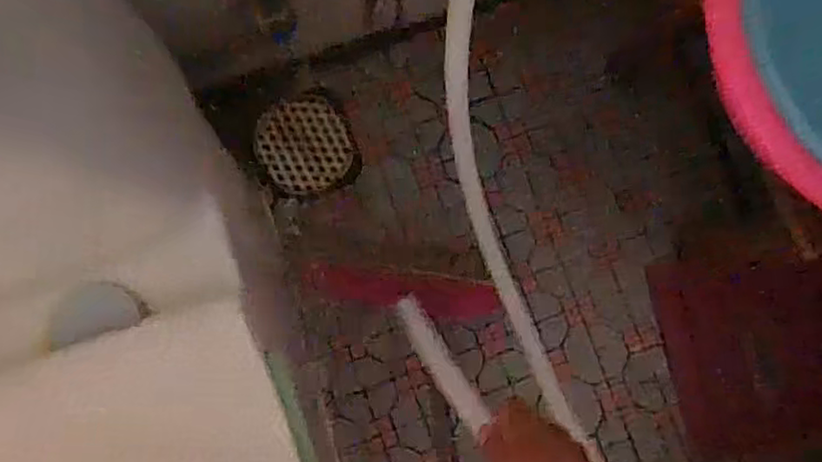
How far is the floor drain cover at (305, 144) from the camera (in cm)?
93.9
